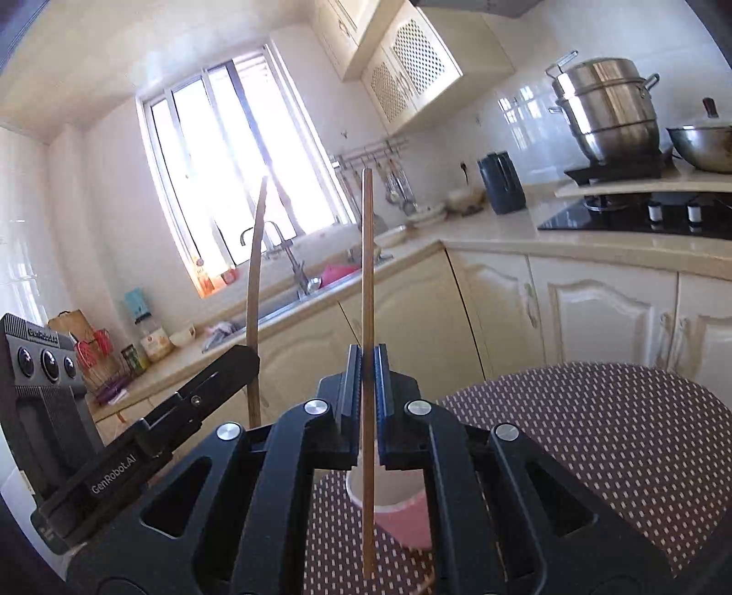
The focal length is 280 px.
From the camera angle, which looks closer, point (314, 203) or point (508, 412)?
point (508, 412)

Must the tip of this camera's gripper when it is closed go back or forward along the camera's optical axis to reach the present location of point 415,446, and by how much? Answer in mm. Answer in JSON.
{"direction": "back", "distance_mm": 65}

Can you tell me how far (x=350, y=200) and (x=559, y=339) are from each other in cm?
117.4

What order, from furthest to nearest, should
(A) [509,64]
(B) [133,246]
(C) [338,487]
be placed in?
(B) [133,246] > (A) [509,64] > (C) [338,487]

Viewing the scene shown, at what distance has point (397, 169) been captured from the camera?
146.9cm

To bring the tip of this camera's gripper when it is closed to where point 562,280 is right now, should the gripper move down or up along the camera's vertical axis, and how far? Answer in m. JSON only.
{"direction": "up", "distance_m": 0.041}

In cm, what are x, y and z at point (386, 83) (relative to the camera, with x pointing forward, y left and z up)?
(116.8, -9.8, 100.6)

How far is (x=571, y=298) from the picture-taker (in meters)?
0.515

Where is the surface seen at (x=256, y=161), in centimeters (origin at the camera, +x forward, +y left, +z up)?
(137.0, 61.1, 66.7)

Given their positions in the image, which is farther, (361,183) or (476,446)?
(361,183)

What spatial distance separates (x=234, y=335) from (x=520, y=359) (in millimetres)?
991

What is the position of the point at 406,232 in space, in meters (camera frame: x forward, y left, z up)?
(1.290, -0.181, 0.234)

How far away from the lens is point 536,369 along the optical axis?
336 millimetres

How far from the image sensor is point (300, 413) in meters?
0.072

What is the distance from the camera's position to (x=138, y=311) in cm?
106.3

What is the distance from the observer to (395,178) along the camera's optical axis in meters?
1.474

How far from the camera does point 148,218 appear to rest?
112.3cm

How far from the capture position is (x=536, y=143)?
941 mm

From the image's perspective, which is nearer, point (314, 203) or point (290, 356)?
point (290, 356)

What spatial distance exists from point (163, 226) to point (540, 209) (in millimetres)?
1677

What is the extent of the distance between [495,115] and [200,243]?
5.365 feet

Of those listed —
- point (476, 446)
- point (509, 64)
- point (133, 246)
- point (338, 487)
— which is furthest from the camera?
point (133, 246)

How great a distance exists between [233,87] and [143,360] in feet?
5.249

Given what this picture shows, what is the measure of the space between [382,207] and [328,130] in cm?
52.2

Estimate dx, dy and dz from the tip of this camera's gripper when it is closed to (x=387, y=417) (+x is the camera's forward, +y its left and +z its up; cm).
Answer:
(-5.6, -0.5, -0.2)

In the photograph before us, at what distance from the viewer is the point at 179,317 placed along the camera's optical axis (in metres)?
1.220

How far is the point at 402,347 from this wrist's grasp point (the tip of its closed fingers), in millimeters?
888
